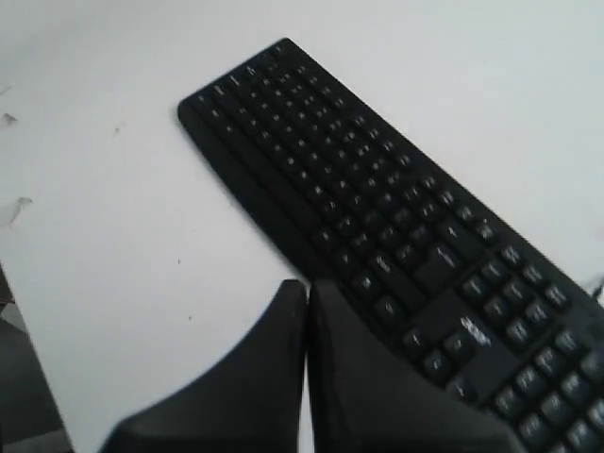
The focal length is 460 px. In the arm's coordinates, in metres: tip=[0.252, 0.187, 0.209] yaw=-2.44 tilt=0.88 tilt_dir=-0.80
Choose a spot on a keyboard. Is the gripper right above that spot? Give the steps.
Keyboard: at (454, 292)
Spot straight below the gripper: (323, 424)
Error right in the picture ≈ 0.095 m
Error up in the picture ≈ 0.085 m
Picture right, in the arm's axes = (cos(yaw), sin(yaw)) = (cos(-2.44), sin(-2.44)) = (-0.764, -0.645)
Picture up, in the arm's axes = (-sin(yaw), cos(yaw)) = (0.645, -0.764)
Move = error right · picture right + error up · picture up = 0.095 · (-0.764, -0.645) + 0.085 · (0.645, -0.764) = (-0.018, -0.126) m
Target = tip + move = (0.252, 0.187) + (-0.018, -0.126) = (0.234, 0.061) m
Length of the move = √((-0.018)² + (-0.126)²) = 0.127 m
Lined up (within 0.02 m)? 0.127 ≥ 0.02, so no
